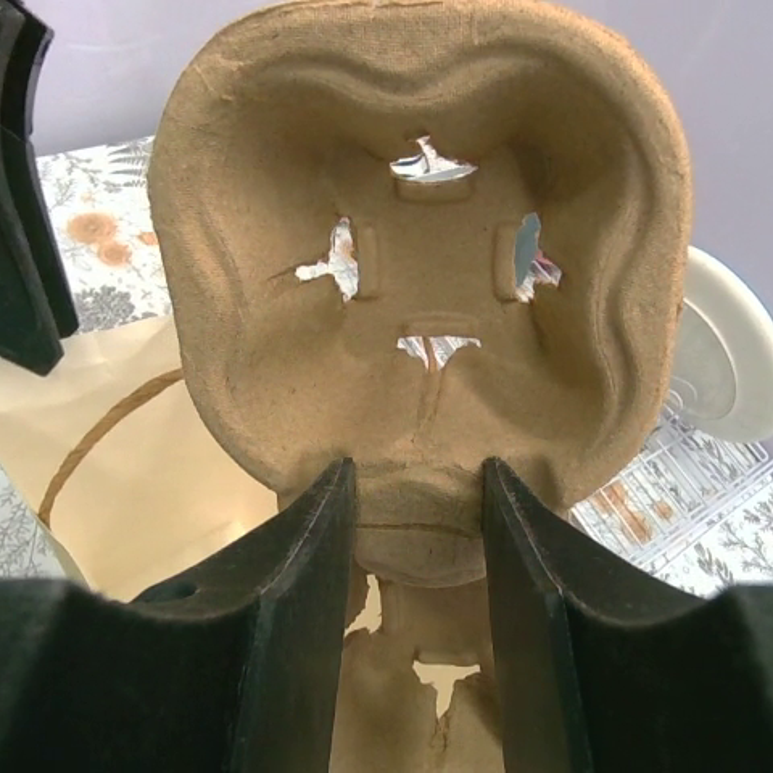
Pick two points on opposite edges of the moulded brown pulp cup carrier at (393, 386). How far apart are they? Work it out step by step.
True size: about 10.2 cm
Endpoints: (187, 386), (667, 386)
Apparent size = 667 - 187 = 480 px
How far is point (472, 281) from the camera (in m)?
0.165
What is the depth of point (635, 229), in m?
0.118
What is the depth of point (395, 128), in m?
0.125
